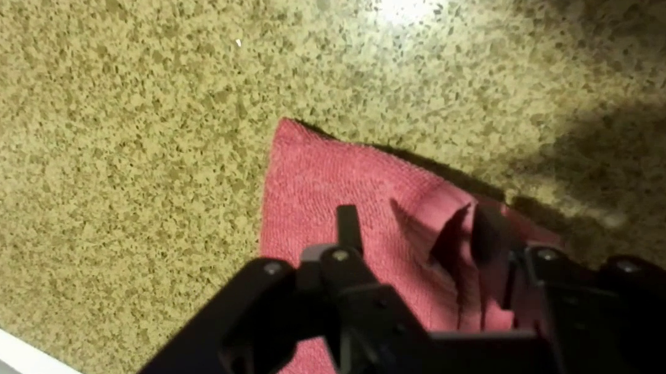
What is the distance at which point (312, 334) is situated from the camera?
121 millimetres

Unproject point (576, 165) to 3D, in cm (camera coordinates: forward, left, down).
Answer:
(20.8, -11.3, -1.0)

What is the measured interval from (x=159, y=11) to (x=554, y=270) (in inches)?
9.84

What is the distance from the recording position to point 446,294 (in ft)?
0.709

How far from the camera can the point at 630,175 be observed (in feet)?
0.662

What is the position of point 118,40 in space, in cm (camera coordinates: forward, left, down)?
(28.0, 13.2, -9.1)

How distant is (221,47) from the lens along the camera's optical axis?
25.7cm

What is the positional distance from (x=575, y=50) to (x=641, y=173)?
62mm

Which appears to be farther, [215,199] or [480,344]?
[215,199]

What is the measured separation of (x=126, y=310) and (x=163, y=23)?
0.698ft

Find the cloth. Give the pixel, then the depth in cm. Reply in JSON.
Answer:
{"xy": [321, 168], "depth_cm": 21.3}

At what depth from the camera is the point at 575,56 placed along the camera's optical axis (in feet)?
0.649

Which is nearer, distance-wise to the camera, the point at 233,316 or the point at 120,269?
the point at 233,316

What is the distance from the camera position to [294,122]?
0.773 ft

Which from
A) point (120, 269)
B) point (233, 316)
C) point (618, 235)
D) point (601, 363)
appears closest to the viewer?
point (601, 363)

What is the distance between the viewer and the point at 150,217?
30.9 centimetres

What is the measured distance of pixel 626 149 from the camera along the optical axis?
20.0cm

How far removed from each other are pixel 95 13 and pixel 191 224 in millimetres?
144
